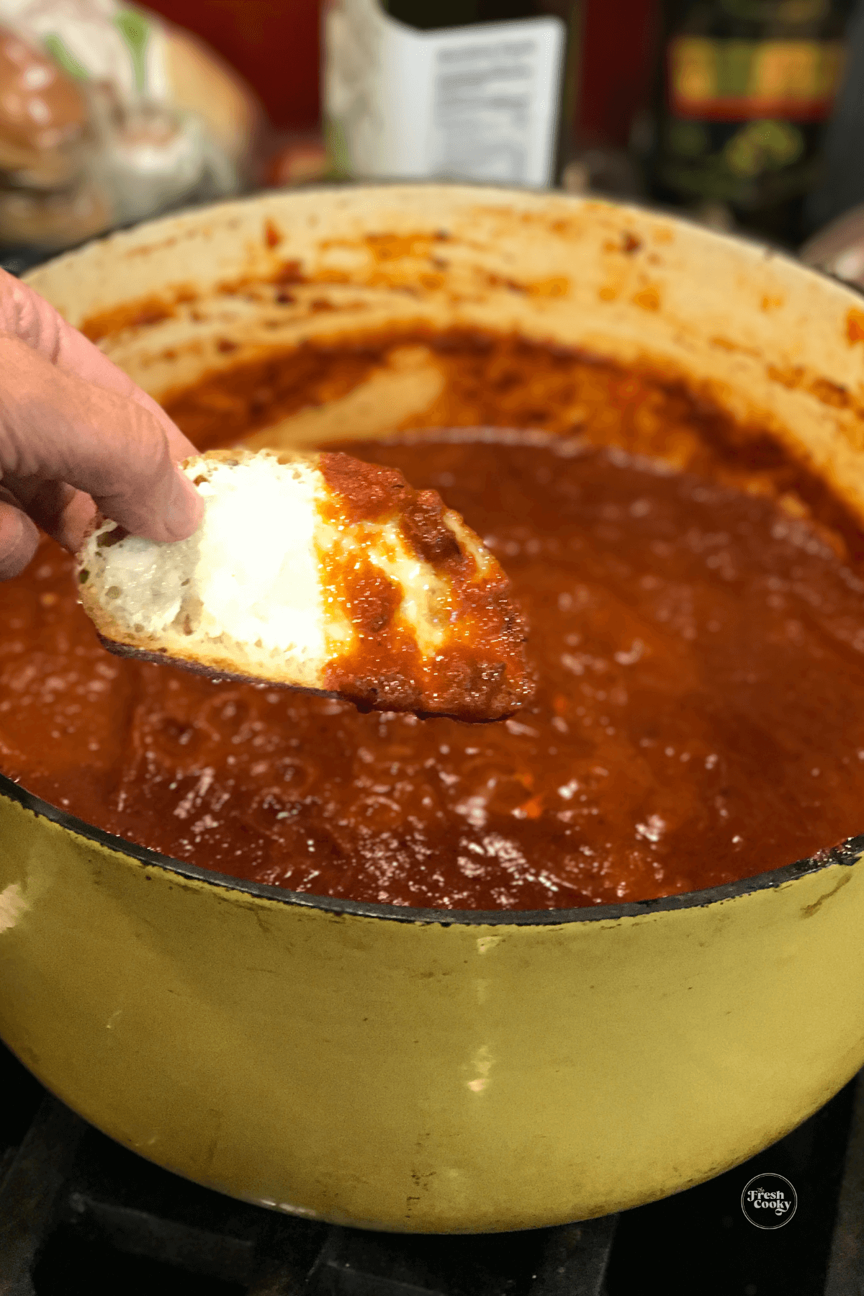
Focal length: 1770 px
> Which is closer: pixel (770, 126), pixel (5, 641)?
Pixel (5, 641) is the nearer one.
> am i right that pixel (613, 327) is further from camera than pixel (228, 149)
nope
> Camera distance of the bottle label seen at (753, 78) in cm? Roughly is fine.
About 77 cm from the camera.
